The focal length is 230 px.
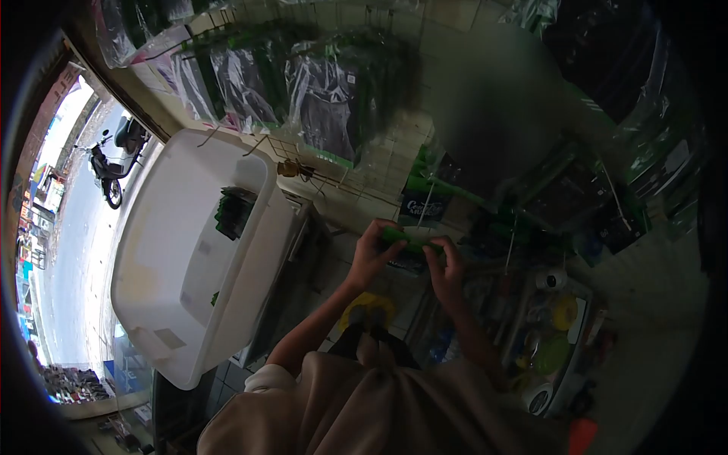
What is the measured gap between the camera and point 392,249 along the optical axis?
13.94 inches

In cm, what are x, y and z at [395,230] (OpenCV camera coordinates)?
(5.1, 1.7, 34.8)

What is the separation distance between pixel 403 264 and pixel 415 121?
278 mm

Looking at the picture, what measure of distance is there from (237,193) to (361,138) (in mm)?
760

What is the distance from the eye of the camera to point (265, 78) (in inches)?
10.51

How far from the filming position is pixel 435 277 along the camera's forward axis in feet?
1.128

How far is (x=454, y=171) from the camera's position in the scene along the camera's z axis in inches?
12.02

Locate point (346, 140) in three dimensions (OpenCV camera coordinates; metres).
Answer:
(-0.019, -0.102, 0.289)

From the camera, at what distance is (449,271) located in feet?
1.092

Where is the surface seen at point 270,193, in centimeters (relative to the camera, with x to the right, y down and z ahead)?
(-21.1, -5.9, 50.6)

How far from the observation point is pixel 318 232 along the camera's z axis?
1206mm

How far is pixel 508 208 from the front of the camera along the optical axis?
34.9 centimetres

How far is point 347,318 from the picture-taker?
1.220 metres

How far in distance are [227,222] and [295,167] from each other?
35.0 cm

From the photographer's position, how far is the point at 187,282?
0.791 meters
